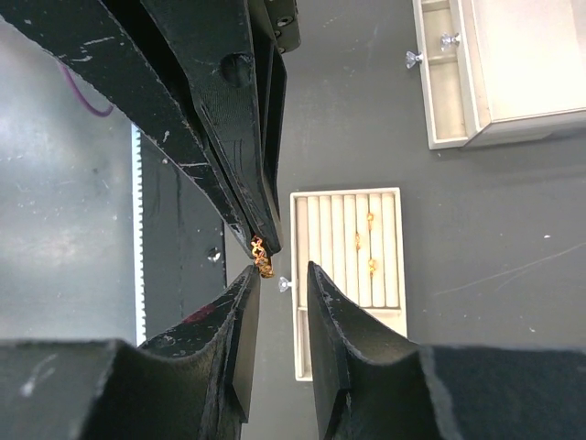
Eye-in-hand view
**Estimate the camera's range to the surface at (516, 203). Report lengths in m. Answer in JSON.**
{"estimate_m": 0.435}

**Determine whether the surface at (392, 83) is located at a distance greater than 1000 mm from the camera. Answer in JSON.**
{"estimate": false}

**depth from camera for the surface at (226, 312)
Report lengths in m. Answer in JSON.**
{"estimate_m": 0.093}

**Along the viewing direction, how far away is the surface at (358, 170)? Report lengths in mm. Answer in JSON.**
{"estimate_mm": 465}

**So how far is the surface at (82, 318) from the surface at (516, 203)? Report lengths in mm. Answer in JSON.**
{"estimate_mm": 596}

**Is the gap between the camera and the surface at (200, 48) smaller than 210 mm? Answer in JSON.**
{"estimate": true}

